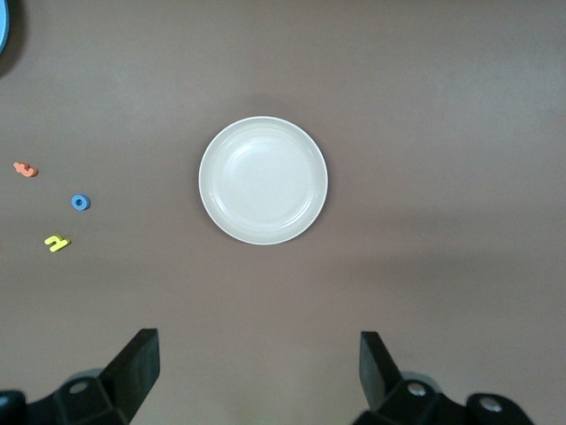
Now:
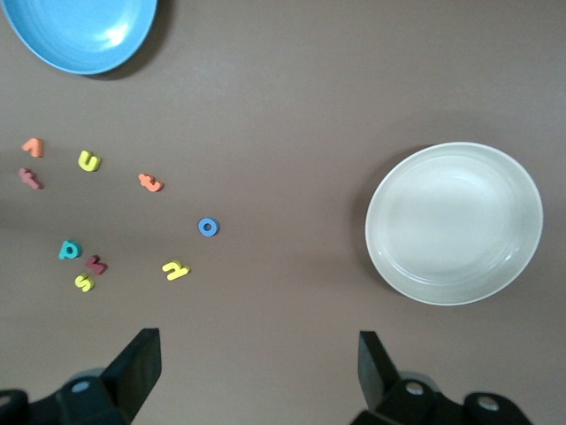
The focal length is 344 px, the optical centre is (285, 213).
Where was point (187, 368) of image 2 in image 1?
[77, 329]
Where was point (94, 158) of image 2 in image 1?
out of view
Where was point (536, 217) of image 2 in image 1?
[322, 169]
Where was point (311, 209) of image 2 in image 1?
[161, 180]
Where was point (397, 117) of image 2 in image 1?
[215, 102]
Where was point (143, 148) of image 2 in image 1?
[16, 140]
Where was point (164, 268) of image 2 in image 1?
[46, 242]
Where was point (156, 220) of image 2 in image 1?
[35, 201]
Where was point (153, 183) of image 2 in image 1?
[27, 169]
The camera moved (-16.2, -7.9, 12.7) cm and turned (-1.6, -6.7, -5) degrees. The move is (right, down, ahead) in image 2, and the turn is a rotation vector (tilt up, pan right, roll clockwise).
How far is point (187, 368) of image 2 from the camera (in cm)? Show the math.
In image 1: (77, 329)
Lens distortion: small
With the camera's turn undone = (77, 329) rotated by (1.6, 6.7, 5) degrees = (122, 296)
Parallax in y = 296 - 368 = -72 px
Pixels from centre = 296 - 213 = 83 px
Depth = (focal length * move down - pixels from centre * move ahead) / parallax = (344 * (-7.9) - 83 * 12.7) / (-72) = (-2717.6 - 1054.1) / (-72) = -3771.7 / (-72) = 52.4 cm
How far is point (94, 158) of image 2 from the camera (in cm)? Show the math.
In image 1: out of view, so can't triangulate
Depth ~ 45.5 cm
